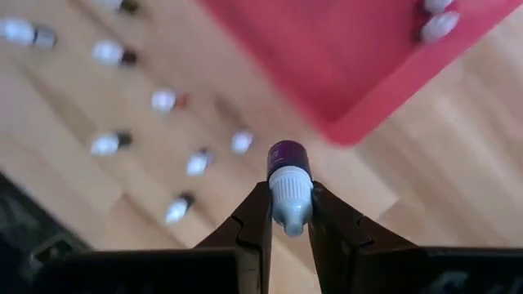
Operator: how far away is the shallow red plastic tray at pixel x=335, y=48 from the camera in this shot
Reply in plain English.
Robot: Looks like 10.2 inches.
Operator: Say the move that gets the fingers lined up with the shallow red plastic tray at pixel x=335, y=48. Reply in plain English.
Robot: Go 2.3 inches to the right and 2.2 inches up.
